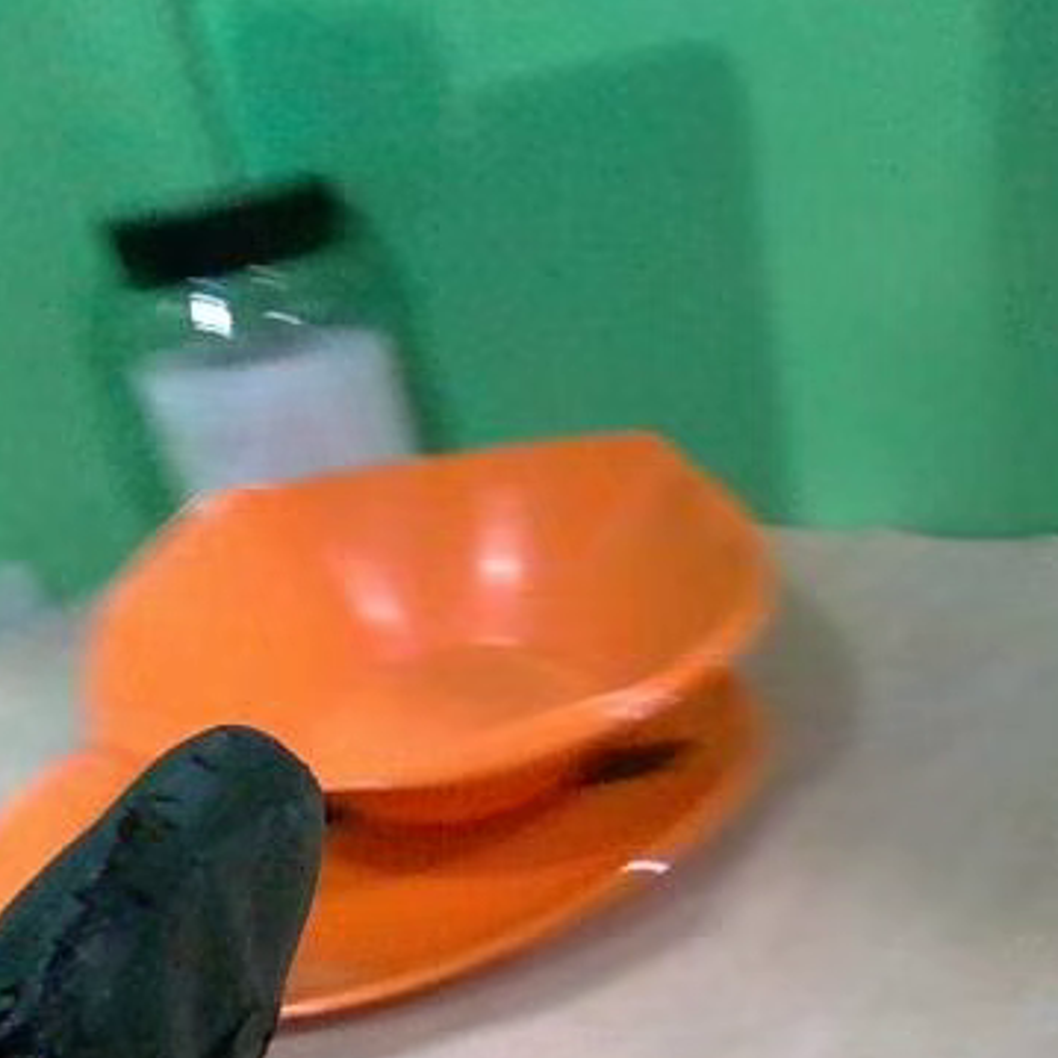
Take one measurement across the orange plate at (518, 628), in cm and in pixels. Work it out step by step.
True span ~ 17.9 cm
Edge pixels: (85, 686), (772, 594)
Span in the image = sqrt((772 - 85)**2 + (686 - 594)**2) = 693 px
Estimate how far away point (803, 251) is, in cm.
42.2
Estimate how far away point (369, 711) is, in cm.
37.1
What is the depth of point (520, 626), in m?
0.392
